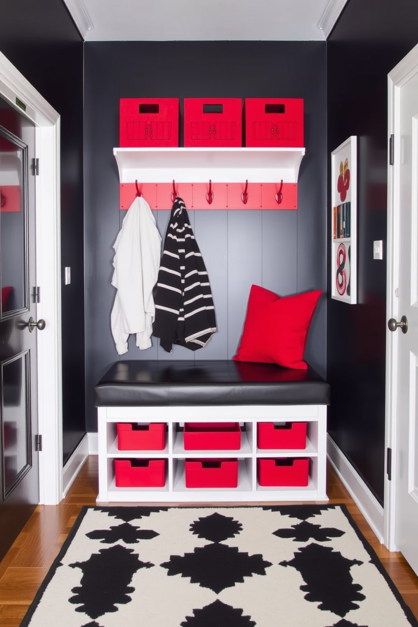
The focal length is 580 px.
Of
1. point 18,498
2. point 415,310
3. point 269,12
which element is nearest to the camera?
point 415,310

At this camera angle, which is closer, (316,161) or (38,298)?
(38,298)

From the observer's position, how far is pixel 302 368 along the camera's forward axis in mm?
3301

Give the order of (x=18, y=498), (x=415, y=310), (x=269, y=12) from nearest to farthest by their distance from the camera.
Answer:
(x=415, y=310) < (x=18, y=498) < (x=269, y=12)

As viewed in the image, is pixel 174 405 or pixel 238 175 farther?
pixel 238 175

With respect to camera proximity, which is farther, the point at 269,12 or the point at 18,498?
the point at 269,12

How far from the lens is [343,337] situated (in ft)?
10.8

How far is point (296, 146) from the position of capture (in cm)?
338

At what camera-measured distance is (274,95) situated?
3629 millimetres

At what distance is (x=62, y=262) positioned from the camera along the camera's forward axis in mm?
3098

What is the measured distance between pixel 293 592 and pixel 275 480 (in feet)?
3.15

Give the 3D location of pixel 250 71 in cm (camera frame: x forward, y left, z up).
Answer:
(362, -26, 151)

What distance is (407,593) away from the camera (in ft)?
6.93

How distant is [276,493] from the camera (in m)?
3.01

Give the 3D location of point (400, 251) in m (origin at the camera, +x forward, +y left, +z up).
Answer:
(2.33, -0.77, 0.25)

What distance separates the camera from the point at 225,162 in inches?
138

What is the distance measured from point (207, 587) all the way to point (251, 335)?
5.33ft

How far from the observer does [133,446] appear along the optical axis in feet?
9.96

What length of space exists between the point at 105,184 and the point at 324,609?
8.84 ft

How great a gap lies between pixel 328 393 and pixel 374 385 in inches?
13.6

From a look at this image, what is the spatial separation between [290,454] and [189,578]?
1010 millimetres

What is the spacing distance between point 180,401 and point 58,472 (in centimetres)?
72

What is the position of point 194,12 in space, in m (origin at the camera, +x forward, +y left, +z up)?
(3.24, 0.08, 1.69)
